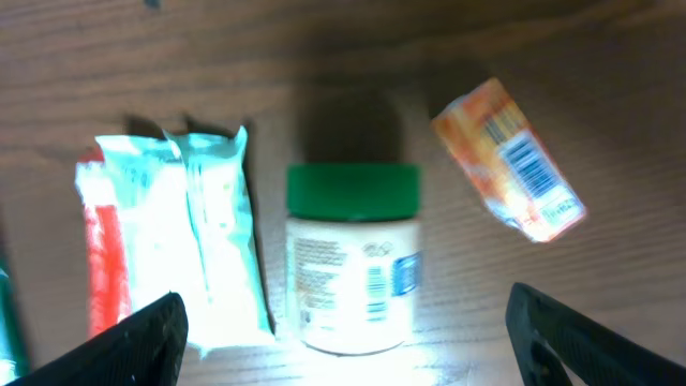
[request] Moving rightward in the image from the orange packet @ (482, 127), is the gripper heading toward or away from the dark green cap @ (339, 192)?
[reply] Away from.
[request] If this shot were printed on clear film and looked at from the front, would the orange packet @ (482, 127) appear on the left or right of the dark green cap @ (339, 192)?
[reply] Right.
